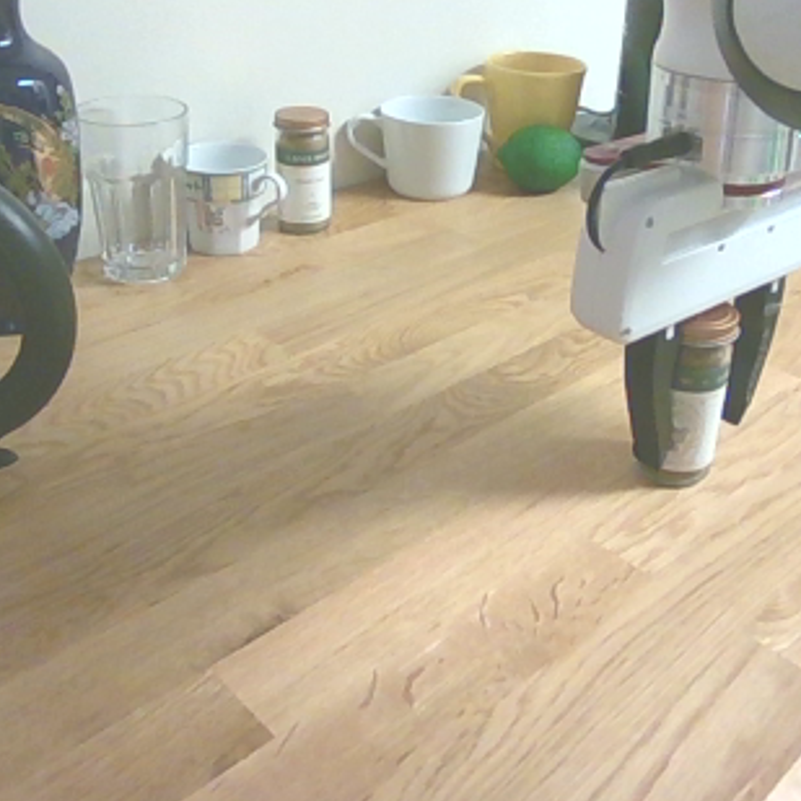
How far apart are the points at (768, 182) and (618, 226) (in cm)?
9.2
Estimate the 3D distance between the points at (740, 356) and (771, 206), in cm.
10.8
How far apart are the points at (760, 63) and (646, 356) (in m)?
0.205
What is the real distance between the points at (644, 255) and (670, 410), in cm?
11.5
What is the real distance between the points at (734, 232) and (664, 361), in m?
0.078
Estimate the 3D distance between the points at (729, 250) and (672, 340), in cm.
5.7
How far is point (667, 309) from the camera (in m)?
0.514
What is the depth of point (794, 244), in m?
0.573
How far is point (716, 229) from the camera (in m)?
0.524
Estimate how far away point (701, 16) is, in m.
0.480
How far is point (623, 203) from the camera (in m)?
0.481
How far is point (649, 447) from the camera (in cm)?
57.0
